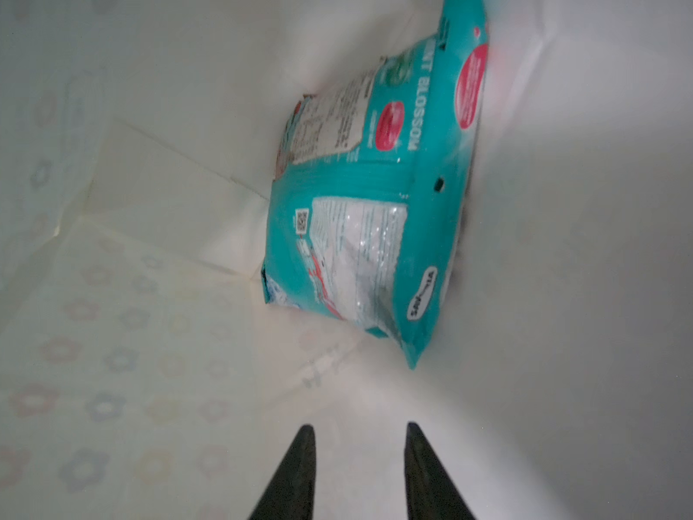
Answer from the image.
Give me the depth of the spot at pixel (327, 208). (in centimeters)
14.8 centimeters.
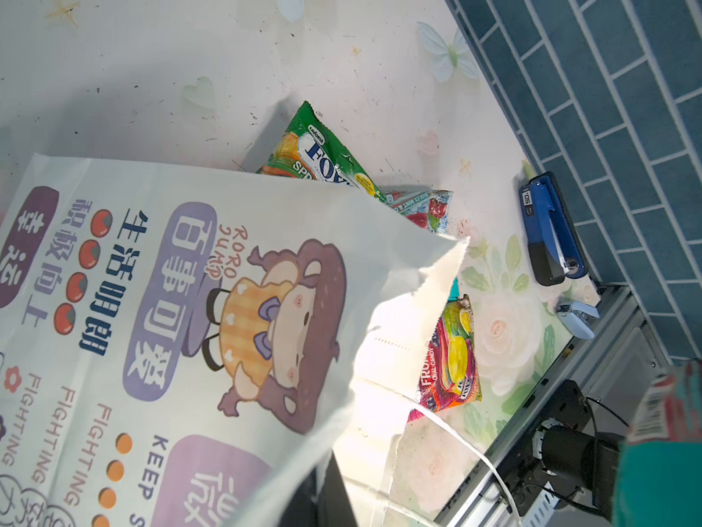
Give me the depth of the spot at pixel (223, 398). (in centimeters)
10.3 centimeters.
